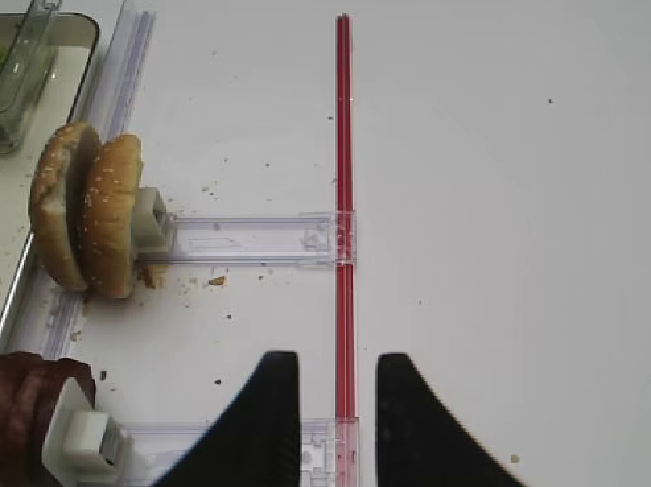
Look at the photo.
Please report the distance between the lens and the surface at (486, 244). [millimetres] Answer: The camera is 359 millimetres from the surface at (486, 244).
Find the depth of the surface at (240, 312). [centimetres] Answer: It's 34 centimetres away.
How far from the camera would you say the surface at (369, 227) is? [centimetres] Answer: Close to 37 centimetres.
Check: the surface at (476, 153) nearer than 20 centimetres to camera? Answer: no
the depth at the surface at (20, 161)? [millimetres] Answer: Around 404 millimetres.
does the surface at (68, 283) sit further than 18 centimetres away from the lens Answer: yes
